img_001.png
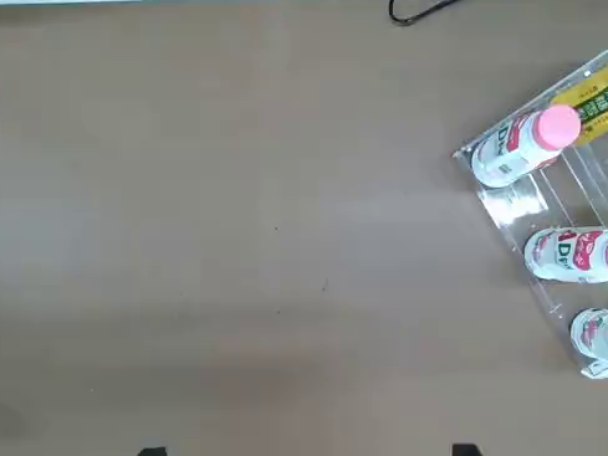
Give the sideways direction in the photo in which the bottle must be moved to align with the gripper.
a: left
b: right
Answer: a
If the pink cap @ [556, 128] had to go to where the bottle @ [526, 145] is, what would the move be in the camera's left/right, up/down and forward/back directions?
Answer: Left 1.6 centimetres, down 0.7 centimetres and forward 2.9 centimetres
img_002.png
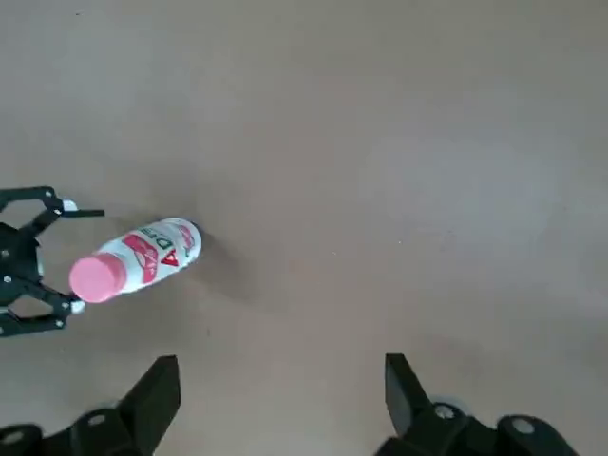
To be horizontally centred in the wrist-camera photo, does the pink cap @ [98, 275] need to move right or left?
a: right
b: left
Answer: a
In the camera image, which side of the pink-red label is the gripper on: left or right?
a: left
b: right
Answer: b
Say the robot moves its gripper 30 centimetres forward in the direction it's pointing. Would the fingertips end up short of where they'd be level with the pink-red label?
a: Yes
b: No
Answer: b
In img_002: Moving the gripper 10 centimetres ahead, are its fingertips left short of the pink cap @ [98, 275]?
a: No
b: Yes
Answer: b
